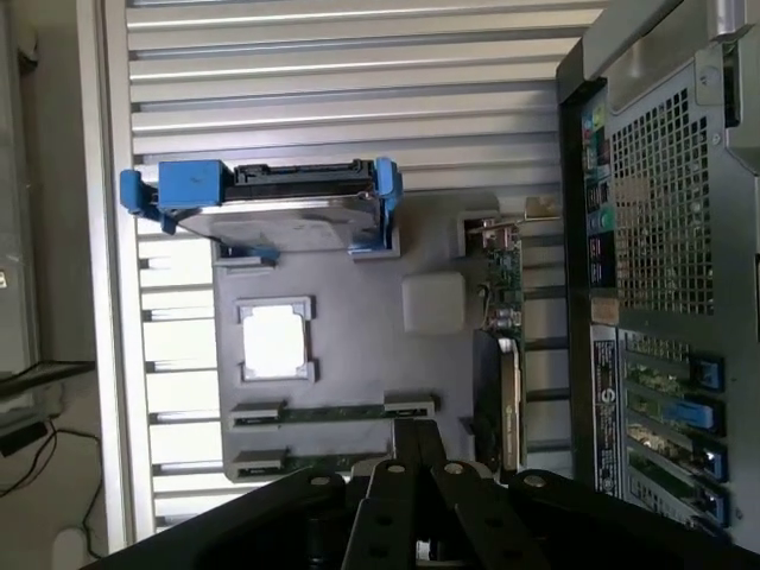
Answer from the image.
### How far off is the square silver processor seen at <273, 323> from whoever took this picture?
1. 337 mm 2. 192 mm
1

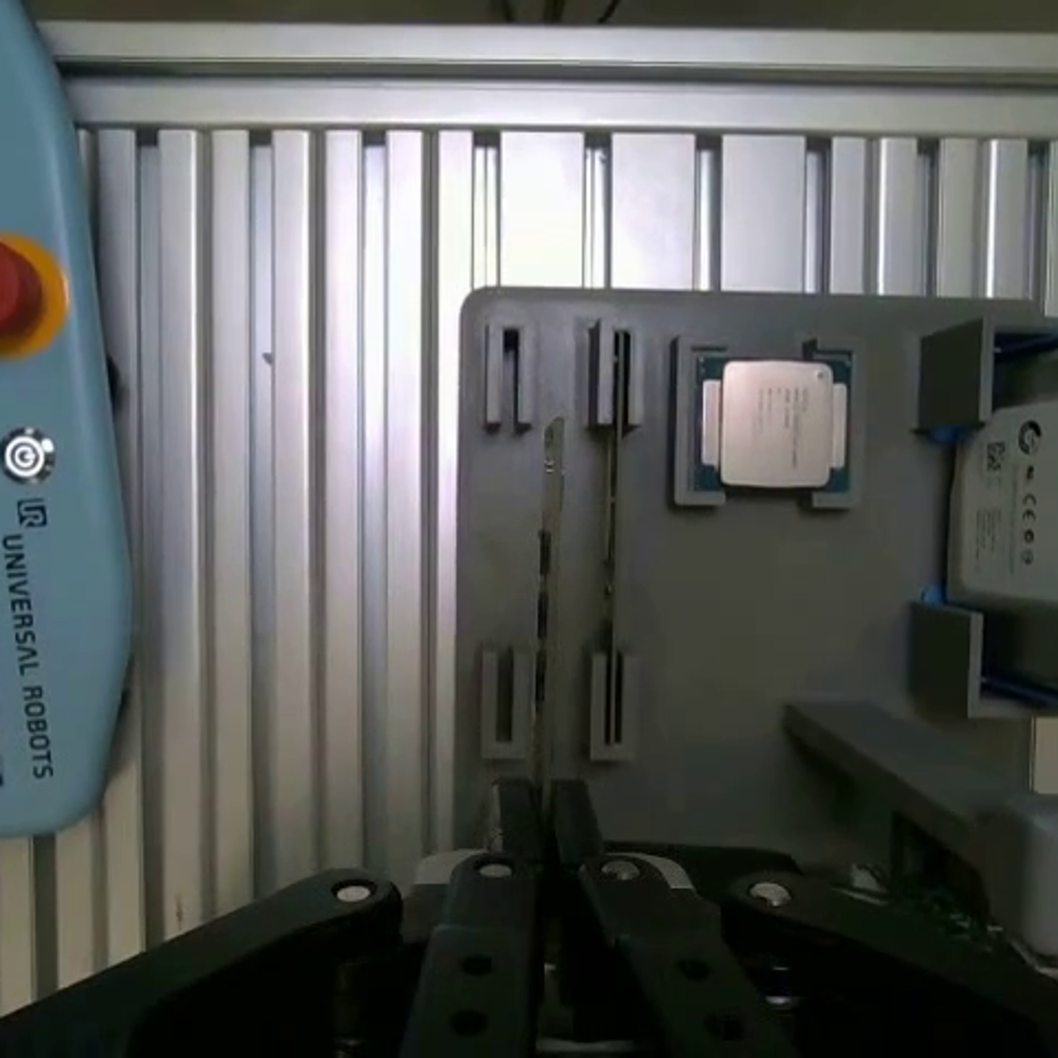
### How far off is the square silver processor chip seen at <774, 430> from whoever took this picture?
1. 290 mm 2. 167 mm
1

